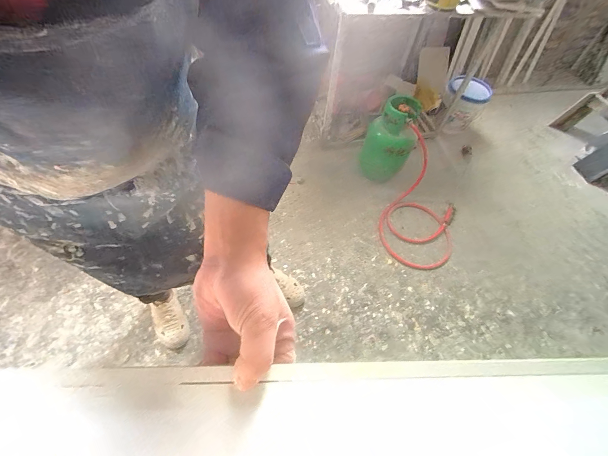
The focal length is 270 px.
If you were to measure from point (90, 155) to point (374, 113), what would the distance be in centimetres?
189.0

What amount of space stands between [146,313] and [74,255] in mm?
679

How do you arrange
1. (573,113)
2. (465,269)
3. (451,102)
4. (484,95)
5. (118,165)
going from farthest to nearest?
(573,113) > (451,102) > (484,95) > (465,269) > (118,165)

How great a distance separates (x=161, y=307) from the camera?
40.20 inches

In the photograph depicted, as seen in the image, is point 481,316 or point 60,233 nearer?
point 60,233

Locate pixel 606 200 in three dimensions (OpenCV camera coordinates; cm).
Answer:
(153.8, -14.0, 138.3)

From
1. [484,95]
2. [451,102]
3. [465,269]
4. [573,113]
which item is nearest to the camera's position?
[465,269]

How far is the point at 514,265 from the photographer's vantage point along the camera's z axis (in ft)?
4.452

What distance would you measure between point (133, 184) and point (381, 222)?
119.2 centimetres

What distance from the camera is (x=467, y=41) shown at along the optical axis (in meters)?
2.120

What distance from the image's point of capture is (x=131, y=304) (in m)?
1.101

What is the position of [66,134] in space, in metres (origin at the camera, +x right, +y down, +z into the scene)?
(-0.189, -0.074, 0.217)

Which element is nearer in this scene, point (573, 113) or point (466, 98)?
point (466, 98)

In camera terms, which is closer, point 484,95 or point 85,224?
point 85,224

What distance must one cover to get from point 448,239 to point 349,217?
483mm

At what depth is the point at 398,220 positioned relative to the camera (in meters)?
1.411

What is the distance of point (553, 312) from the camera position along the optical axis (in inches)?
43.30

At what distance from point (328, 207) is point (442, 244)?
583 millimetres

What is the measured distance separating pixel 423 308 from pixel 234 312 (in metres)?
1.133

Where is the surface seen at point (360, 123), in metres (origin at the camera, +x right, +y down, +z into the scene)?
(0.393, -0.728, 1.888)

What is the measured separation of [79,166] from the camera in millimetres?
266

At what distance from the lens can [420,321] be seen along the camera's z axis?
111.6 cm

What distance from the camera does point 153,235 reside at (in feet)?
1.738
